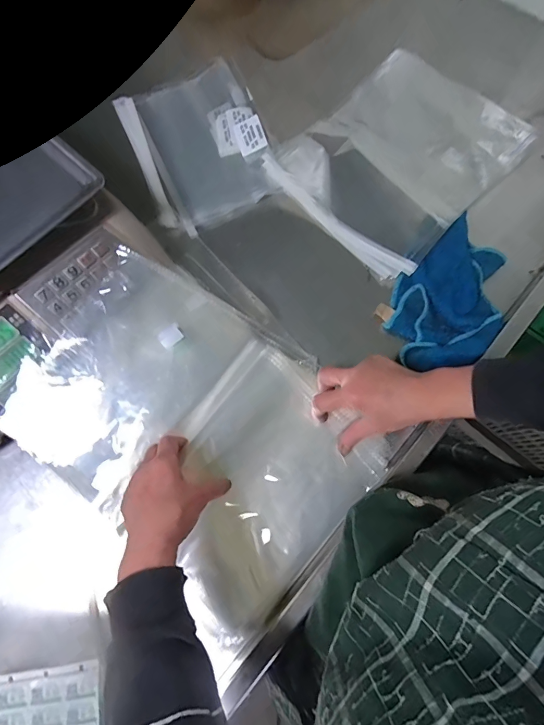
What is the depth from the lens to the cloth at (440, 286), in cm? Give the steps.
Opposite edges: (396, 360), (502, 254)
True size parallel to the image plane ≈ 19.4 cm
Size in the image = √((502 - 396)² + (360 - 254)²) = 150 px
Focal length ≈ 390 px
Distance = focal length × true size / size in the image = 390 × 19.4 / 150 = 50.4 cm
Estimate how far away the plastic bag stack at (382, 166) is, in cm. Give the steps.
Opposite edges: (470, 89), (327, 234)
True size parallel to the image plane ≈ 30.1 cm
Size in the image = √((470 - 327)² + (234 - 89)²) = 204 px
Distance = focal length × true size / size in the image = 390 × 30.1 / 204 = 57.5 cm
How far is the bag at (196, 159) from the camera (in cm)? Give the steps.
Opposite edges: (174, 82), (229, 218)
True size parallel to the image plane ≈ 22.0 cm
Size in the image = √((229 - 174)² + (218 - 82)²) = 147 px
Distance = focal length × true size / size in the image = 390 × 22.0 / 147 = 58.4 cm
